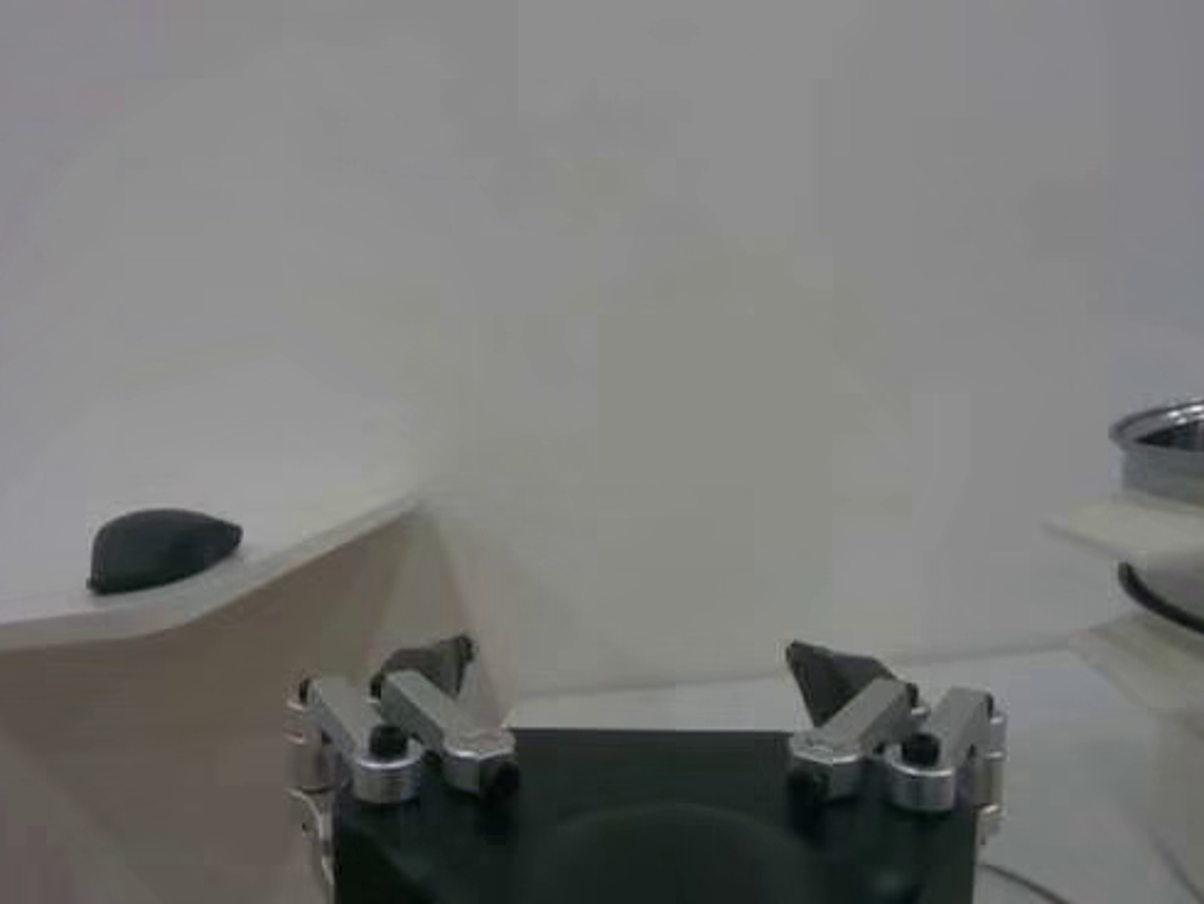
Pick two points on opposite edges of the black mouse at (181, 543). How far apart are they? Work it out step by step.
Actual size ≈ 8.9 cm
Opposite edges: (92, 558), (242, 533)
Apparent size = sqrt((242 - 92)^2 + (558 - 533)^2) = 152 px
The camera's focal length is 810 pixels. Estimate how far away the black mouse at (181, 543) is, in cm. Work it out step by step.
Depth = focal length * actual size / apparent size = 810 * 8.9 / 152 = 47.4 cm
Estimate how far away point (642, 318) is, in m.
0.689
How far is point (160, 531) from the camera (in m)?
0.492
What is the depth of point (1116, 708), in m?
0.562
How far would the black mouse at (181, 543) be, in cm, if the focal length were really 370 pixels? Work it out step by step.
Depth = focal length * actual size / apparent size = 370 * 8.9 / 152 = 21.7 cm
